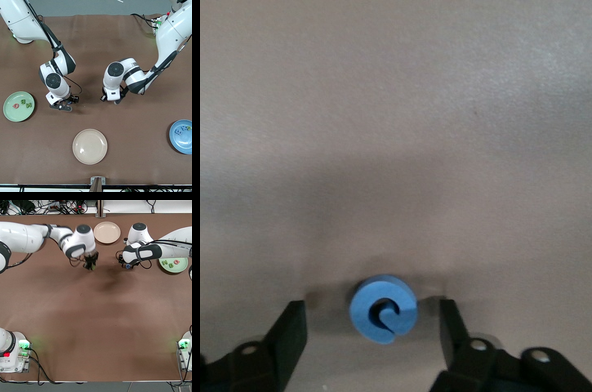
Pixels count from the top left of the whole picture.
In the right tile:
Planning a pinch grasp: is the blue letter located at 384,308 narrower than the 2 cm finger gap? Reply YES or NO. NO
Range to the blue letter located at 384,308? about 5.9 in
